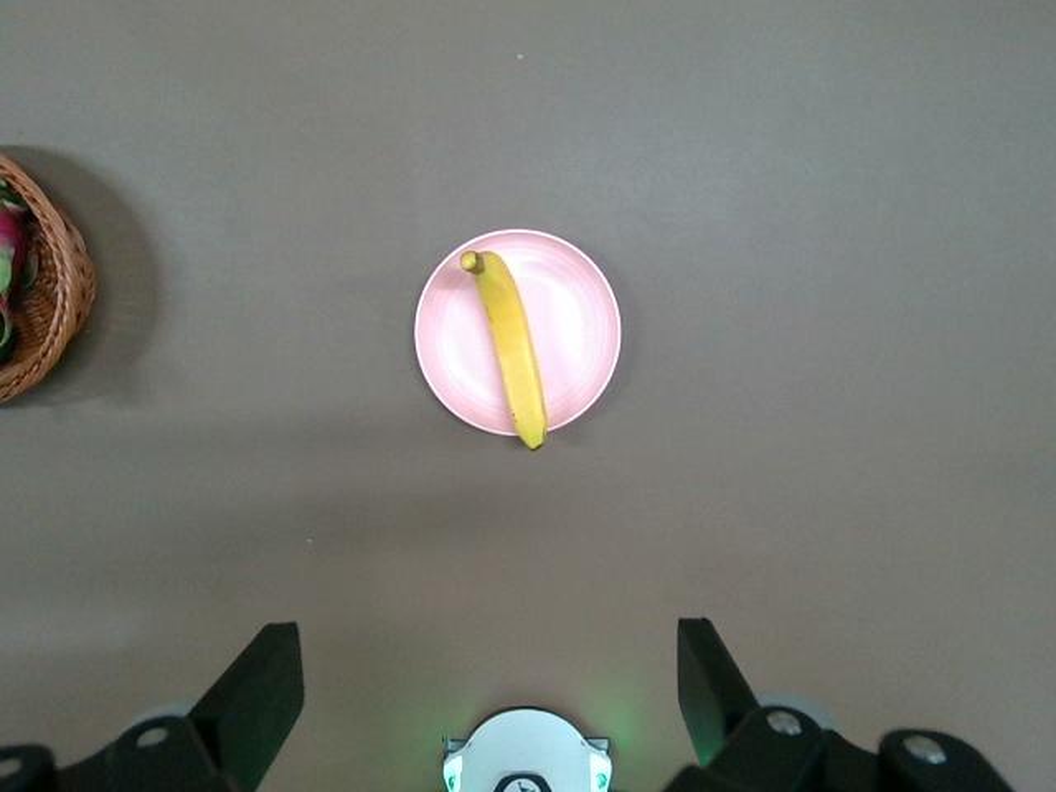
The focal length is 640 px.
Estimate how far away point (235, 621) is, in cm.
69.3
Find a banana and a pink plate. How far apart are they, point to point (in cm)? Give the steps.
Banana: pixel (509, 347), depth ≈ 58.8 cm
Pink plate: pixel (576, 330), depth ≈ 62.0 cm
Gap in the image plane ≈ 6.7 cm
Depth gap = 62.0 - 58.8 = 3.2 cm
Total distance = sqrt(gap in the image plane^2 + depth gap^2) = sqrt(6.7^2 + 3.2^2) = 7.4 cm
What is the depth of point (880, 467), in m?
0.646
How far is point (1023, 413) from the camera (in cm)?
63.3
